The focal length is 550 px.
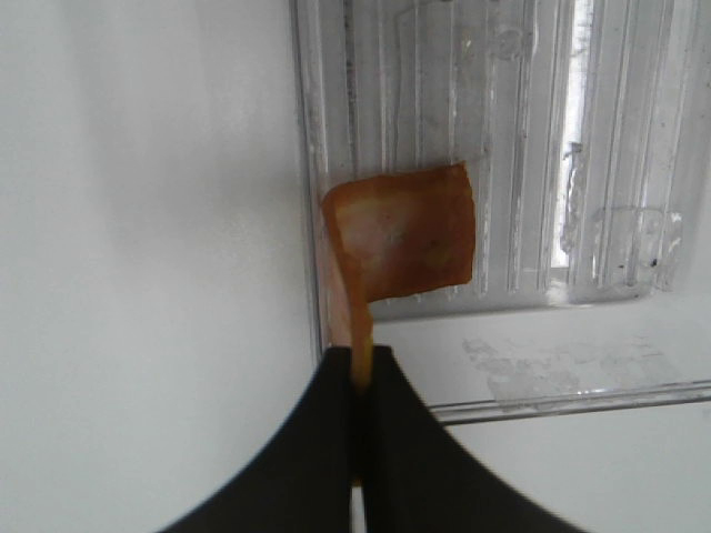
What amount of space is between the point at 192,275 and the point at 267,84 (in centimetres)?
6.8

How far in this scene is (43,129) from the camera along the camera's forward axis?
0.165 m

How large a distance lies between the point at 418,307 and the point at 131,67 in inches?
4.75

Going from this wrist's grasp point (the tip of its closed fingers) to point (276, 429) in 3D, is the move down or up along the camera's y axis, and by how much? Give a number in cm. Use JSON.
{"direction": "down", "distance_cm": 3.9}

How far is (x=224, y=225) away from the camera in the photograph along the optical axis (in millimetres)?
180

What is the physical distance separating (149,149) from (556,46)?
0.130 meters

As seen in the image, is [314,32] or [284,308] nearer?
[314,32]

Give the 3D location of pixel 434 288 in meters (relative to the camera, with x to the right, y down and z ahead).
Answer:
(0.028, 0.016, 0.188)

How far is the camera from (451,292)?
19.6cm

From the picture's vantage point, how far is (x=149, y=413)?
20.0cm

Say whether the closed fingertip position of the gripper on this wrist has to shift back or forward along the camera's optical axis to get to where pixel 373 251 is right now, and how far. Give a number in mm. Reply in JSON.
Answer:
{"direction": "forward", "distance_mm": 61}

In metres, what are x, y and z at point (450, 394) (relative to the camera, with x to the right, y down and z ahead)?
(0.037, 0.059, 0.210)

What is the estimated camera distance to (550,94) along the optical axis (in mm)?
177

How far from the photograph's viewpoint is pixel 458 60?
171 mm

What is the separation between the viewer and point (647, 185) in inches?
7.48

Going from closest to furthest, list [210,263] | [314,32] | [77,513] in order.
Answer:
[314,32]
[210,263]
[77,513]

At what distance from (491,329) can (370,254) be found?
0.057m

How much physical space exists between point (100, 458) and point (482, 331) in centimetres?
14.8

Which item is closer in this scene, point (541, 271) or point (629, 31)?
point (629, 31)

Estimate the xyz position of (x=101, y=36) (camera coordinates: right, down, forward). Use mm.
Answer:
(-72, -59, 159)

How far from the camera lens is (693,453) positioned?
23.2 centimetres

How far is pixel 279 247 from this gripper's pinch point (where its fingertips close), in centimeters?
7.5

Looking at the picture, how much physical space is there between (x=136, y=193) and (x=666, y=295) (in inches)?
7.51

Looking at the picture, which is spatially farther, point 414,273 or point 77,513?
point 77,513

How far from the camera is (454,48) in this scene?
16.9 centimetres

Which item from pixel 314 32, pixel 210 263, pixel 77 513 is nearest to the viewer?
pixel 314 32

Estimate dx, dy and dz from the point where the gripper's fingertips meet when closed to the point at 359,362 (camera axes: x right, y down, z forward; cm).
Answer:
(0.1, -0.8, -1.4)
